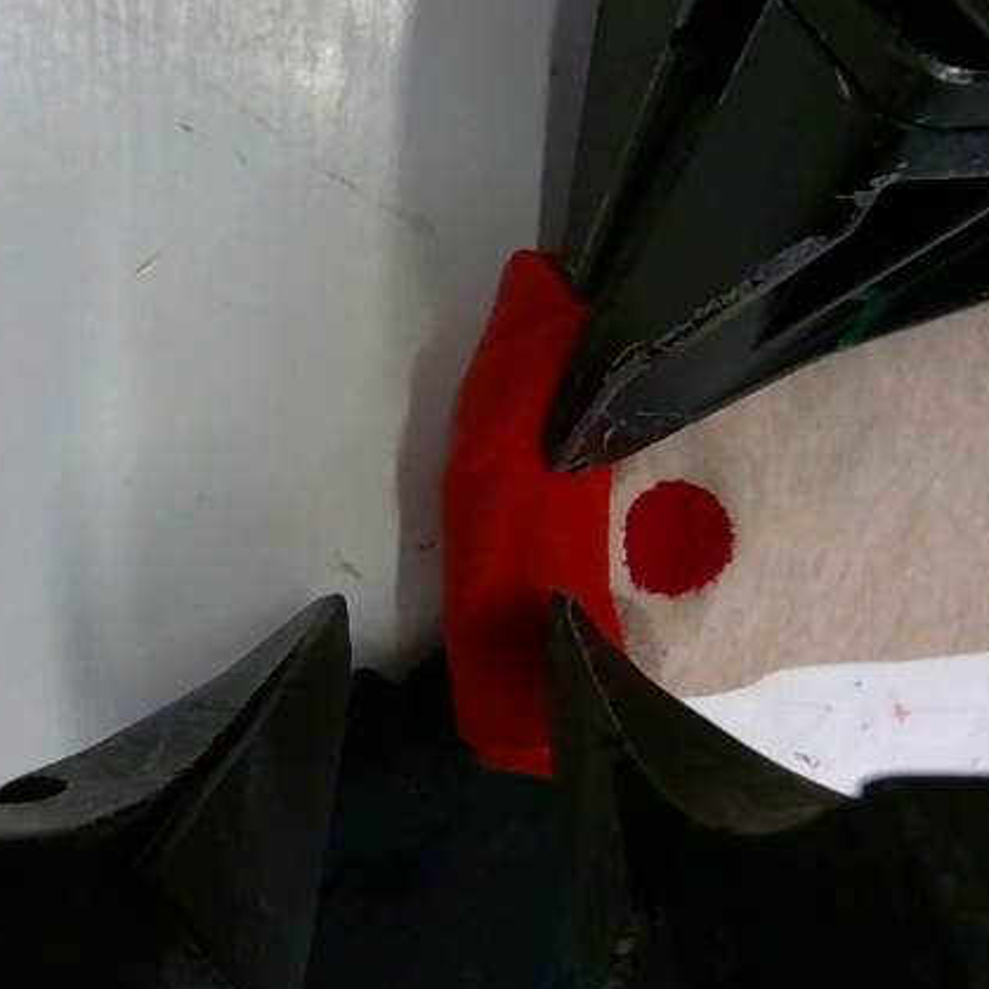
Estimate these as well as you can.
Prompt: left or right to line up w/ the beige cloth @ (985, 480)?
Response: Right!

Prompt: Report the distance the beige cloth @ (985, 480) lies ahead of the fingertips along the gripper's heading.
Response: Approximately 4.9 centimetres.

